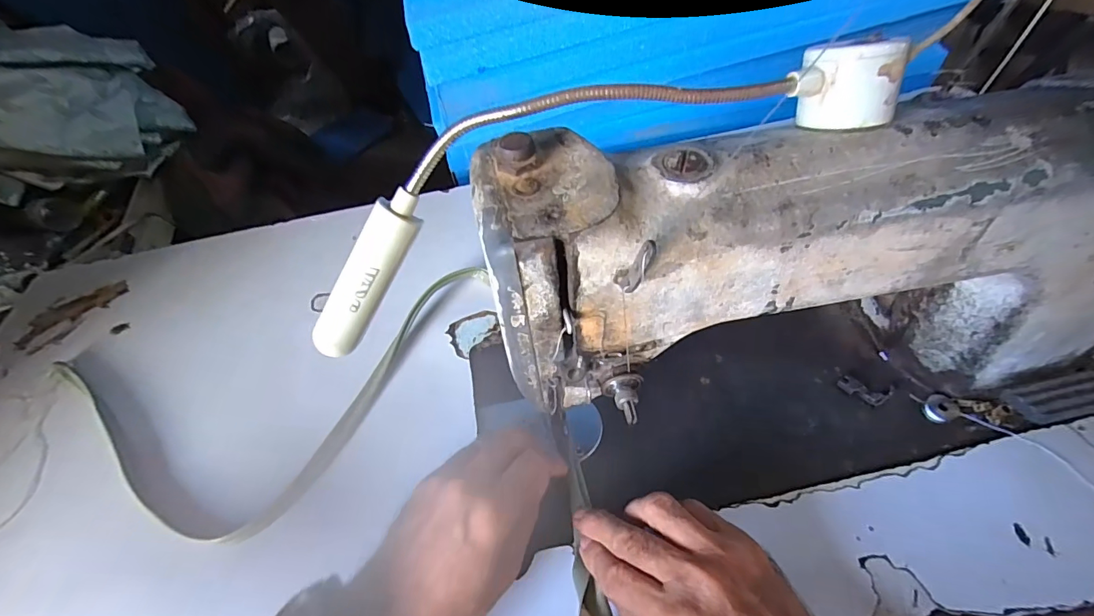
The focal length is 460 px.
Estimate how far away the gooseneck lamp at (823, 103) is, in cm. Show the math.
Opposite edges: (327, 298), (934, 40)
True size: about 31.0 cm
Apparent size = sqrt((934 - 327)^2 + (298 - 40)^2) = 660 px
Distance from the camera = focal length * true size / apparent size = 460 * 31.0 / 660 = 21.6 cm
